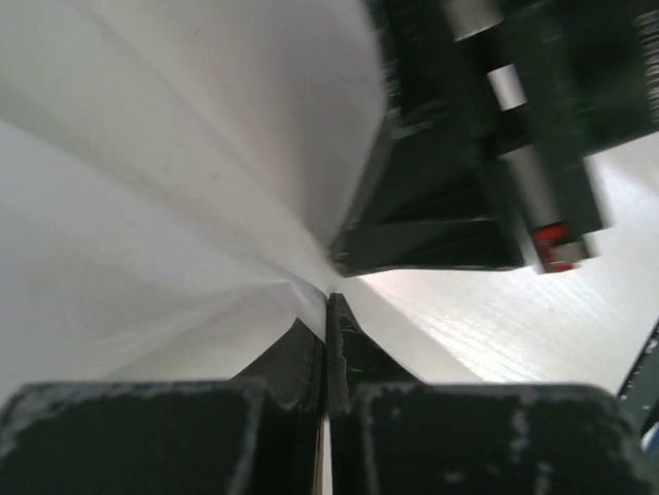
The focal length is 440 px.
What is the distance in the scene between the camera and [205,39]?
0.167 metres

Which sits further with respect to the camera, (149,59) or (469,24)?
(149,59)

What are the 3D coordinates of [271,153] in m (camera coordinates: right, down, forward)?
(-0.024, -0.039, 0.184)

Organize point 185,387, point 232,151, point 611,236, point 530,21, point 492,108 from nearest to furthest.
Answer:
point 185,387, point 530,21, point 492,108, point 232,151, point 611,236

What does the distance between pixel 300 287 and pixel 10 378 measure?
0.116m

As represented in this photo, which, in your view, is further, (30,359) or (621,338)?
(621,338)

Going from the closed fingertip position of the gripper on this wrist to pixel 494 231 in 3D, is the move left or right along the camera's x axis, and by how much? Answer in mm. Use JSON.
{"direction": "right", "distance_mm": 59}

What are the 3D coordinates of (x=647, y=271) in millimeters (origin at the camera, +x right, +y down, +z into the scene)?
(214, 16, 294)

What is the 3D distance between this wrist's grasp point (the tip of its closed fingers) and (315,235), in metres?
0.054

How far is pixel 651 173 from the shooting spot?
0.277 metres

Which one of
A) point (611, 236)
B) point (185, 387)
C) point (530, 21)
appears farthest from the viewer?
point (611, 236)

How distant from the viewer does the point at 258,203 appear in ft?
0.609

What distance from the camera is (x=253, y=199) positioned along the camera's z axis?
18.5 centimetres

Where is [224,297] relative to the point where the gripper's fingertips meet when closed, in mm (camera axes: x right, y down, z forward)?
(-43, 3, 37)

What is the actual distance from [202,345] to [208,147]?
82 mm

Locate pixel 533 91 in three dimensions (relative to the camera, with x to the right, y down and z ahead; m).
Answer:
(0.046, -0.035, 0.099)

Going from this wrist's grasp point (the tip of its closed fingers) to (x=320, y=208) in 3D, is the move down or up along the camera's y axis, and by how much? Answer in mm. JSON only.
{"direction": "up", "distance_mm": 36}

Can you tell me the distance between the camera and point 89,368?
172mm

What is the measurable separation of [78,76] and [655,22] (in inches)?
6.67

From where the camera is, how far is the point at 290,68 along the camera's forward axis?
0.594 feet

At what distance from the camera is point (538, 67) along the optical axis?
95 mm

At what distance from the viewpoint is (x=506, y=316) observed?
252mm

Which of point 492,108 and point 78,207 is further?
point 78,207

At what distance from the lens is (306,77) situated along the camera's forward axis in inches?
7.24

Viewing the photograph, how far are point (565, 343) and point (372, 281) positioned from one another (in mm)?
150

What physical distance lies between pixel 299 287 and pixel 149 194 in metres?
0.073

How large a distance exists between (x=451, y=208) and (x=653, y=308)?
247 mm
